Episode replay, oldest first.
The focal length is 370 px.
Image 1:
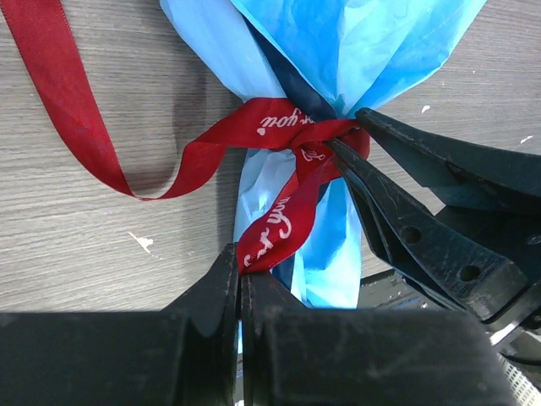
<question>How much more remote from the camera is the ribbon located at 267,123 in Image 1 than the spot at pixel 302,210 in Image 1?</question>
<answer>approximately 61mm</answer>
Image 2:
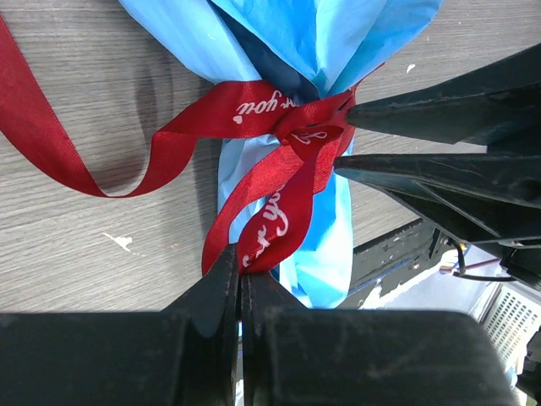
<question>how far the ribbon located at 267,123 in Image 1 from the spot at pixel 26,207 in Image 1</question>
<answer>approximately 143mm</answer>
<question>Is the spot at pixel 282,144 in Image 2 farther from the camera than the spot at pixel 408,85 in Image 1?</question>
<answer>no</answer>
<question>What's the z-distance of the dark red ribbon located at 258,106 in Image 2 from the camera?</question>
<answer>approximately 165mm</answer>
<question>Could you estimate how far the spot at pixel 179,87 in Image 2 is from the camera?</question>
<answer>approximately 207mm</answer>
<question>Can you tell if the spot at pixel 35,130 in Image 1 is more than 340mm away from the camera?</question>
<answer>no</answer>
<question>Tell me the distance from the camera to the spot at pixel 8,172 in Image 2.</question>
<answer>approximately 171mm</answer>
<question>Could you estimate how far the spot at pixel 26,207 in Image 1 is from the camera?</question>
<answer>approximately 195mm</answer>
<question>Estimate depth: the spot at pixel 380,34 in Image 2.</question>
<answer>approximately 200mm</answer>
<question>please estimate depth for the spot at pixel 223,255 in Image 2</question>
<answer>approximately 123mm</answer>
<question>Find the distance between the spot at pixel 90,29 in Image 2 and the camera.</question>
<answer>approximately 166mm</answer>
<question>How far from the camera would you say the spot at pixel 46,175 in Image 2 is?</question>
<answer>approximately 173mm</answer>
